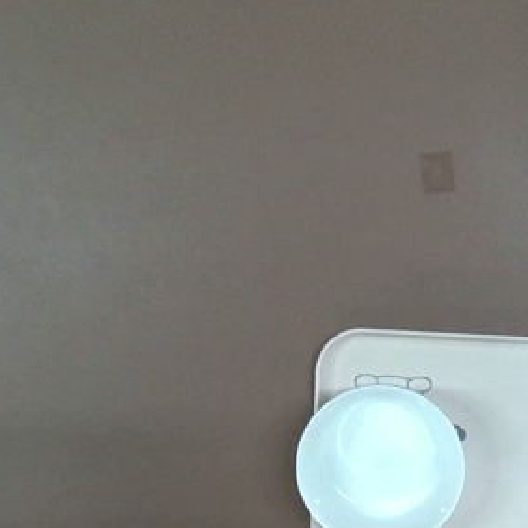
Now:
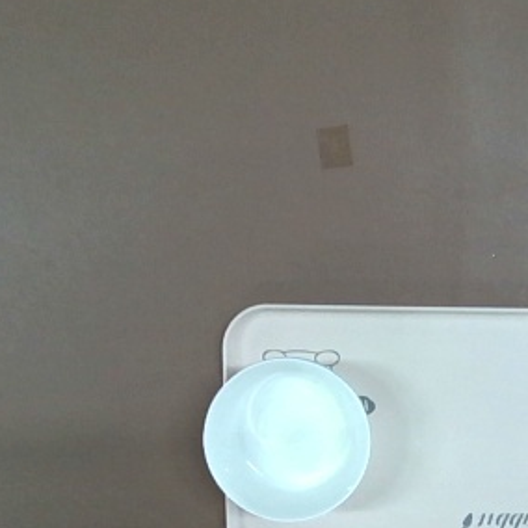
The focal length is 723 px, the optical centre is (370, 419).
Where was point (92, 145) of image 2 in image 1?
[196, 166]
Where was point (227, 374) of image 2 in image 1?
[319, 397]
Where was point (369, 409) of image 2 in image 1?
[461, 438]
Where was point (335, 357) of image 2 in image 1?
[427, 384]
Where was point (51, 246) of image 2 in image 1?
[151, 264]
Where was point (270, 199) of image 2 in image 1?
[370, 223]
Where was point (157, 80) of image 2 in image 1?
[263, 103]
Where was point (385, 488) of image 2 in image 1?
[472, 518]
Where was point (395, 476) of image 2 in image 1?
[482, 507]
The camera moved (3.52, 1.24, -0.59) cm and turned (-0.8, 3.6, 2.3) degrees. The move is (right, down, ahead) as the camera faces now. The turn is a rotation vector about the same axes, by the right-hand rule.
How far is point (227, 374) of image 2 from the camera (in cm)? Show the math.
Same point in image 1: (319, 397)
Lens distortion: small
Corrected for the turn = (319, 397) rotated by (0.8, -3.6, -2.3) degrees = (272, 390)
Shift in x = 272 - 227 = 45 px
Pixels from centre = 272 - 370 = -98 px
Depth = (focal length * move right - pixels from centre * move ahead) / shift = (723 * 3.52 - (-98) * (-0.59)) / 45 = (2544.96 - 57.82) / 45 = 2487.14 / 45 = 55.3 cm
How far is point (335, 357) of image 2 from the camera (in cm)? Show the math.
Same point in image 1: (427, 384)
Lens distortion: small
Corrected for the turn = (427, 384) rotated by (0.8, -3.6, -2.3) degrees = (380, 373)
Shift in x = 380 - 335 = 45 px
Pixels from centre = 380 - 370 = 10 px
Depth = (focal length * move right - pixels from centre * move ahead) / shift = (723 * 3.52 - 10 * (-0.59)) / 45 = (2544.96 - (-5.9)) / 45 = 2550.86 / 45 = 56.7 cm
